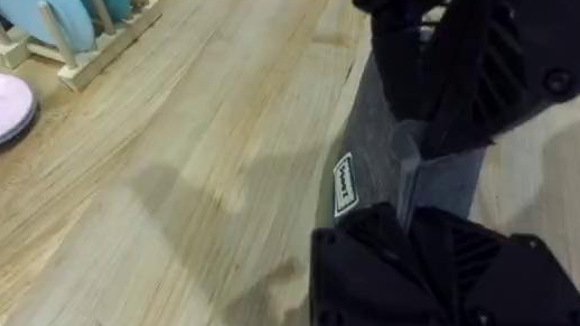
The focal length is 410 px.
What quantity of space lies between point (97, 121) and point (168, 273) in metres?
0.15

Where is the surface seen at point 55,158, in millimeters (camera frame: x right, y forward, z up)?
(-170, 301, 3)

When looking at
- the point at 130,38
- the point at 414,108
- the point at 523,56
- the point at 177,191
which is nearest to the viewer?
the point at 523,56

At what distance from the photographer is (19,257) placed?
25.3cm

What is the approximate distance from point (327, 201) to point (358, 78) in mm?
135

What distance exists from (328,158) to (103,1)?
22.8 cm

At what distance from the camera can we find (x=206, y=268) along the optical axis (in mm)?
252

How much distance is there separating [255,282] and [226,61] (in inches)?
8.39

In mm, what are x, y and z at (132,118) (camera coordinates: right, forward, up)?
(-124, 329, 35)

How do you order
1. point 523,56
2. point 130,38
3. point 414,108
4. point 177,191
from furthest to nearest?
point 130,38, point 177,191, point 414,108, point 523,56

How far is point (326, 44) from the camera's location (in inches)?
15.63

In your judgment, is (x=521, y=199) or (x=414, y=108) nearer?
(x=414, y=108)

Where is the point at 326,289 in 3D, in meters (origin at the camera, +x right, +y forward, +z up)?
(0.012, 0.133, -0.042)

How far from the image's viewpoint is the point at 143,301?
0.779 ft

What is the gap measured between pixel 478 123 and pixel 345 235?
0.204 feet

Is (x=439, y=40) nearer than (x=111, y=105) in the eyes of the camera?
Yes

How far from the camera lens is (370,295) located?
0.13 meters

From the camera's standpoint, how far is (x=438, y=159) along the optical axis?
187 millimetres

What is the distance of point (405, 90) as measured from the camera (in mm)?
159

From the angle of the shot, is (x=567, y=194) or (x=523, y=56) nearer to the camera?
(x=523, y=56)

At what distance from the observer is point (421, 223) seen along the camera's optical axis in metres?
0.18

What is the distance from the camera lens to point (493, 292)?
13.2 cm

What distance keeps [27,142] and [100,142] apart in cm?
5.2
